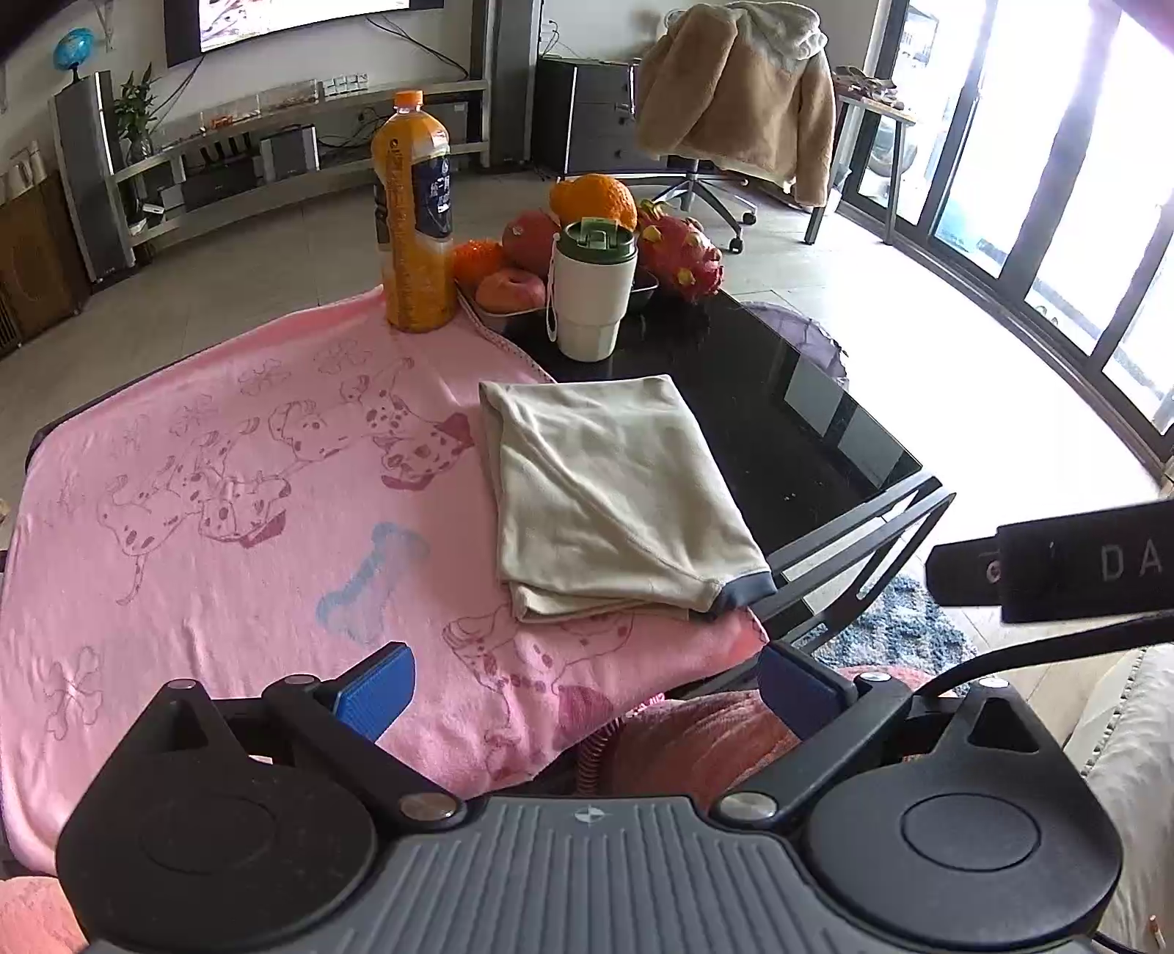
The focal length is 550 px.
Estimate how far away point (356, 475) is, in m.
0.433
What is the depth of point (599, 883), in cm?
4.7
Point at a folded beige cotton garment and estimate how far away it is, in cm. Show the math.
Pixel: (610, 492)
Opposite edges: (495, 502), (730, 494)
Size in pixels = sqrt((730 - 495)**2 + (502 - 494)**2) = 235 px
True size ~ 17.9 cm
Distance = focal length * true size / size in pixels = 550 * 17.9 / 235 = 41.9 cm
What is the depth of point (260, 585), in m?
0.355
